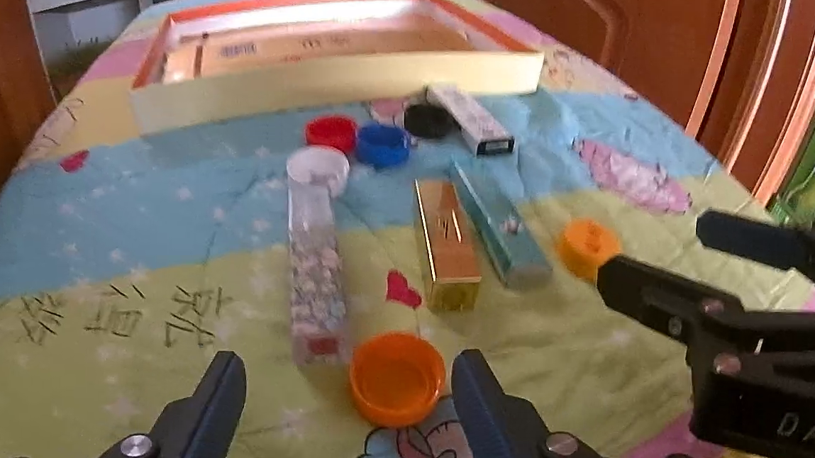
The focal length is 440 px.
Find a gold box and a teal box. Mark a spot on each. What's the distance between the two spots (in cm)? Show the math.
Gold box: pixel (447, 244), depth ≈ 16.3 cm
Teal box: pixel (501, 222), depth ≈ 18.2 cm
Difference across the image ≈ 3.0 cm
Depth difference = 18.2 - 16.3 = 1.9 cm
Straight-line distance = √(difference across the image² + depth difference²) = √(3.0² + 1.9²) = 3.6 cm
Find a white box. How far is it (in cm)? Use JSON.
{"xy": [472, 120], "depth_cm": 24.8}
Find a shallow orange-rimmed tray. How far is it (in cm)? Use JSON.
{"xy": [334, 88], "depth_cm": 27.0}
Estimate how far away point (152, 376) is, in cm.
13.6
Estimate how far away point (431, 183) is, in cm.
19.1
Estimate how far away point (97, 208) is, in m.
0.201
